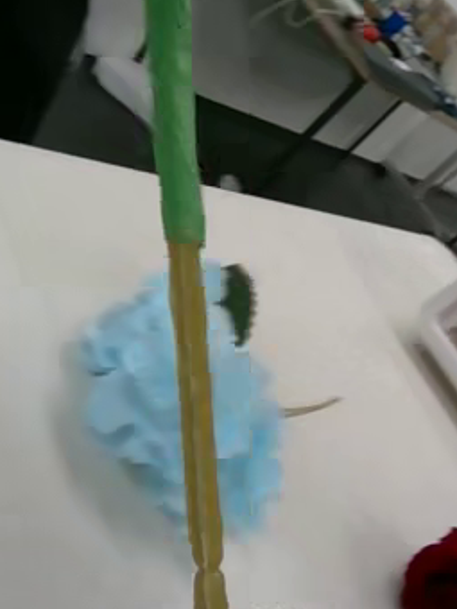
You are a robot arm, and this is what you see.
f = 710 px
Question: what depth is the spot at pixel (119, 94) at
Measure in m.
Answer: 2.378 m

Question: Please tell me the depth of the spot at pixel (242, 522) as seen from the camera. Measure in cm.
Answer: 40.3 cm

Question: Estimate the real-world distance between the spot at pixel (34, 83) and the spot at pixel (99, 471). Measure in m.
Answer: 1.000 m

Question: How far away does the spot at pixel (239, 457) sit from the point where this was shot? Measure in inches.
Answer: 15.1 in

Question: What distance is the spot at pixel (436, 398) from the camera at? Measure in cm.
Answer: 77.2 cm

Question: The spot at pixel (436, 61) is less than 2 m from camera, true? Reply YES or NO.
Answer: NO

